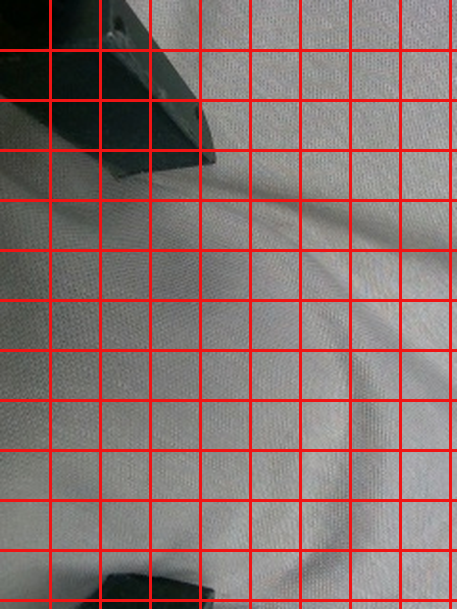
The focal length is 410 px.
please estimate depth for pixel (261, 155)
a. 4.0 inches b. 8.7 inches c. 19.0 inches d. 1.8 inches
a
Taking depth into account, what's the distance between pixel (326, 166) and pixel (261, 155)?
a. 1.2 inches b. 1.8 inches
a
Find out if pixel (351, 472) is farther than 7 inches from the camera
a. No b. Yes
a
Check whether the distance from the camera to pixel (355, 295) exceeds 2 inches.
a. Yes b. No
a
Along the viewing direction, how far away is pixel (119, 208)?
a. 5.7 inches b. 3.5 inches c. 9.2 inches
b
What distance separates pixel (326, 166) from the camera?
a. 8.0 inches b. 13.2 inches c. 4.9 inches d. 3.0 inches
c
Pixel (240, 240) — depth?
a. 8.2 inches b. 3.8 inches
b
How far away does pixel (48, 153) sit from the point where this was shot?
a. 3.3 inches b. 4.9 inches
a
